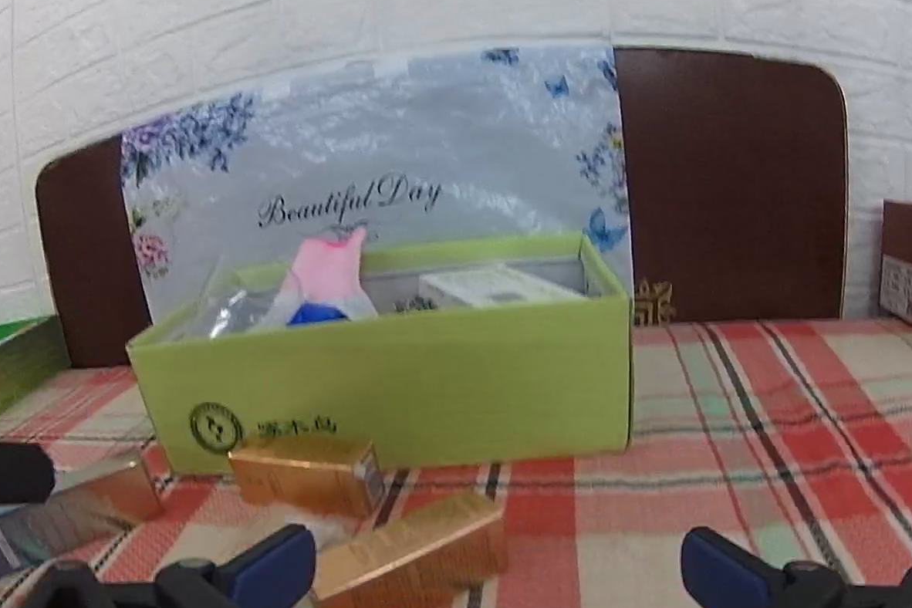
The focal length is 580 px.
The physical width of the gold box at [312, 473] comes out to 3.7 centimetres.
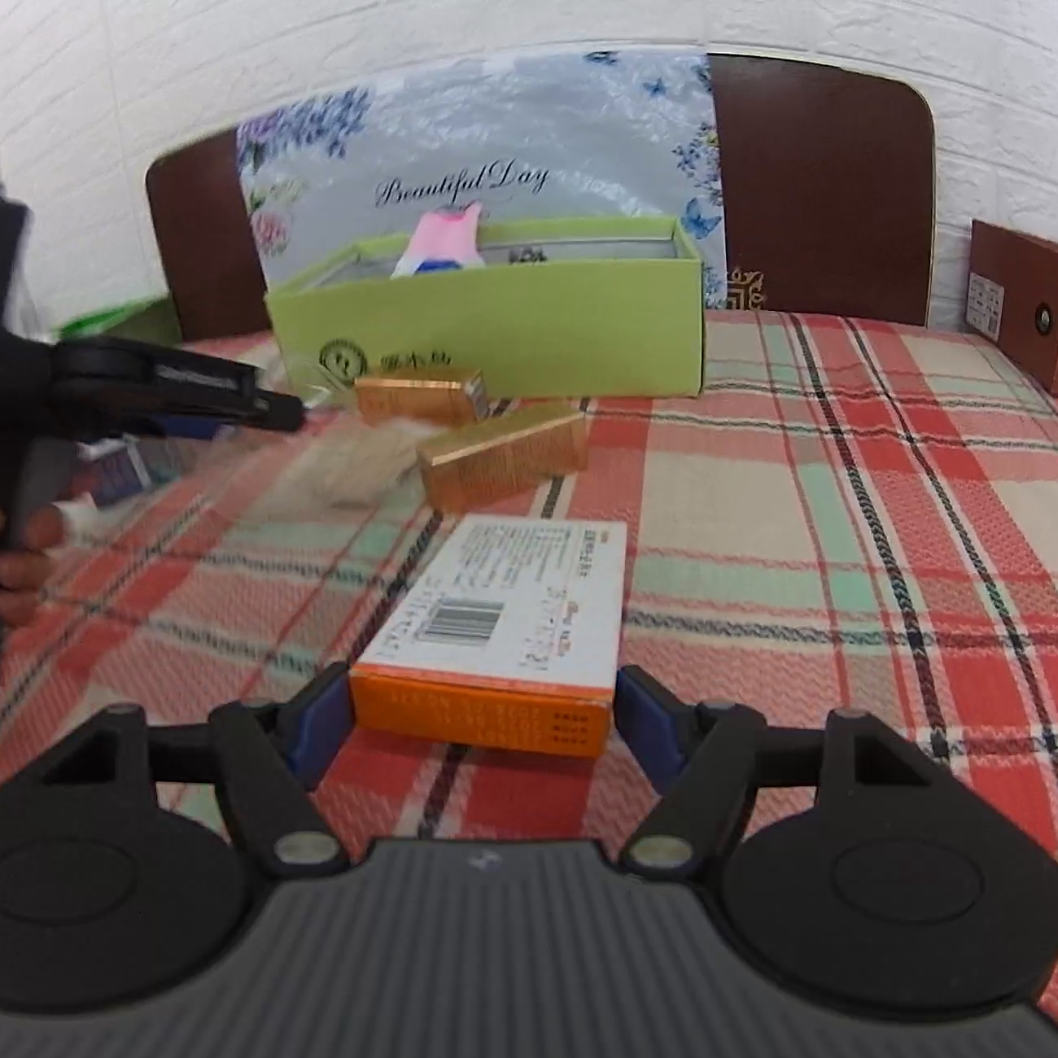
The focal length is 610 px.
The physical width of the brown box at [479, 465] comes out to 3.7 centimetres.
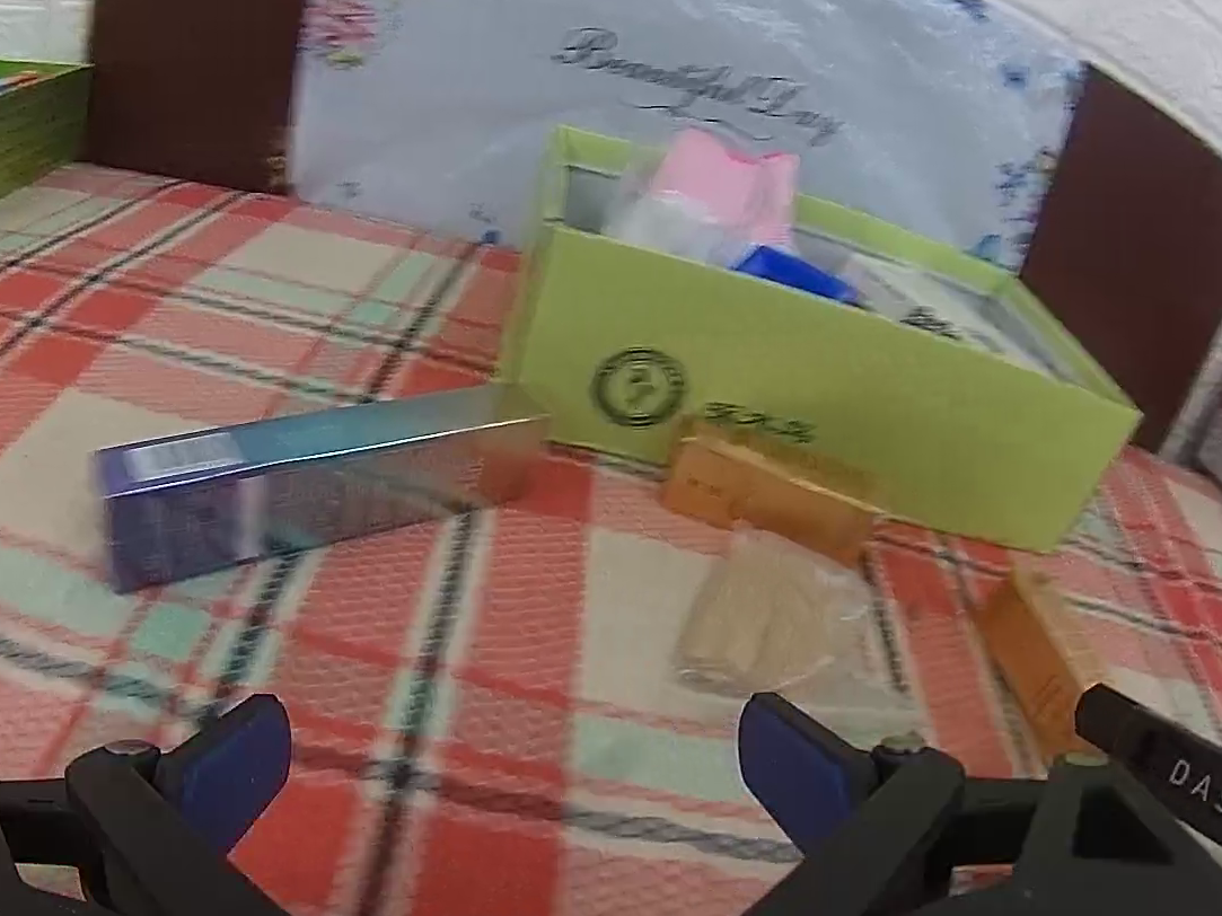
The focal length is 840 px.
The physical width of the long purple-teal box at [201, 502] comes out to 3.9 centimetres.
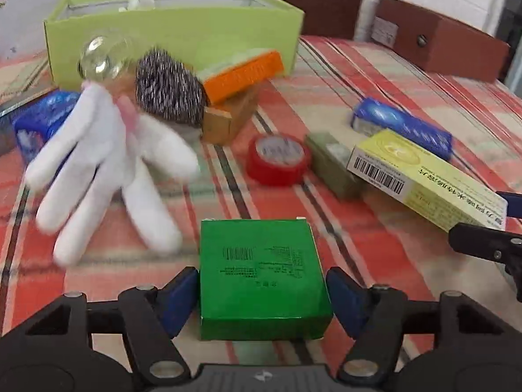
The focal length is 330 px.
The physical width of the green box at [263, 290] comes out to 5.1 centimetres.
